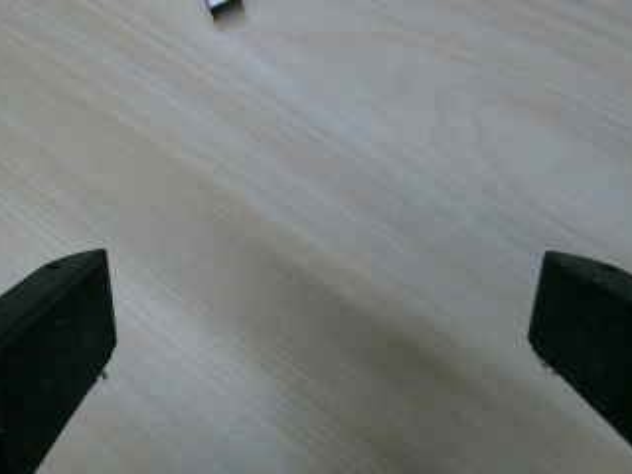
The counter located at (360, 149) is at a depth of 0.147 m.
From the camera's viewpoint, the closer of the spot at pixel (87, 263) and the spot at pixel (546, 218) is the spot at pixel (87, 263).
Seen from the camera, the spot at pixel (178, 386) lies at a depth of 0.139 m.
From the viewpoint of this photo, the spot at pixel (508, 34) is 0.150 m away.
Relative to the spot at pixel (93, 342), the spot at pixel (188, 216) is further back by 0.068 m.
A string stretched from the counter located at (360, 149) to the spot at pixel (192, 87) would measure 0.066 m.
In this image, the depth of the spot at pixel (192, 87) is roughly 0.155 m.
